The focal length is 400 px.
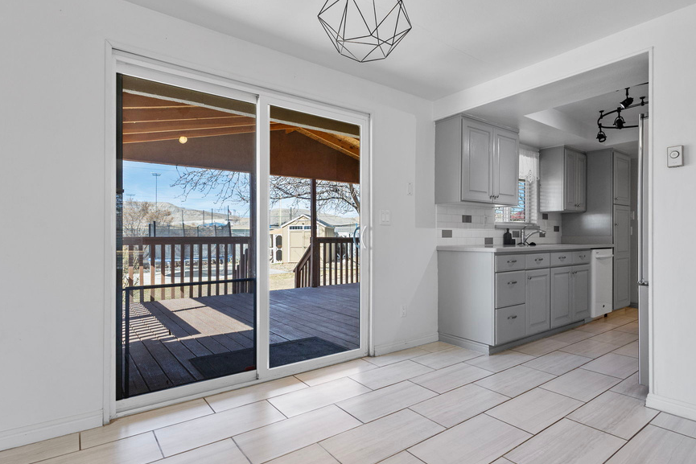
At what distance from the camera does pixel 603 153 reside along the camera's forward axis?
17.8ft

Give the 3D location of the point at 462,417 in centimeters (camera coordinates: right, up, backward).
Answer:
(67, -108, -231)

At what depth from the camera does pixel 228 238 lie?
2858mm

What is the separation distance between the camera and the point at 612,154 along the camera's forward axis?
17.8ft

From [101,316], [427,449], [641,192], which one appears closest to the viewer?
[427,449]

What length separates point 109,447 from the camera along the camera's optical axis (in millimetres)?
2050

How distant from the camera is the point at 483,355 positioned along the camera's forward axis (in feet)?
11.6

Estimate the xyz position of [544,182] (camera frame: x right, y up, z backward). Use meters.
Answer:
(2.67, 0.66, -5.39)

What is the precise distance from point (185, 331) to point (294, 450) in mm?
1159

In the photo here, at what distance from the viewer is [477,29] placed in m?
2.64

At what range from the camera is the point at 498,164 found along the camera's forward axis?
419 centimetres

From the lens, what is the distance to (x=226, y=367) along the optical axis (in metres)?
2.81

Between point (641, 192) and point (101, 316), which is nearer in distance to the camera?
point (101, 316)

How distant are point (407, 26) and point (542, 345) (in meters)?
3.11

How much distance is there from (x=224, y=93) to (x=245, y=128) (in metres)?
0.26

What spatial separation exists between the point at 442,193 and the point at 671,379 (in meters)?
2.29

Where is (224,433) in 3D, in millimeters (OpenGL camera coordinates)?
(-658, -1085, -2170)

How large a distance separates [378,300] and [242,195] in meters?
1.49

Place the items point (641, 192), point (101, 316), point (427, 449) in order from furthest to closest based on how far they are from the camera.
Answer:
point (641, 192)
point (101, 316)
point (427, 449)

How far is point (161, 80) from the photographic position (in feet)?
8.54

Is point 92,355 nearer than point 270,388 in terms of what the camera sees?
Yes

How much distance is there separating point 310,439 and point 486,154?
3142 mm
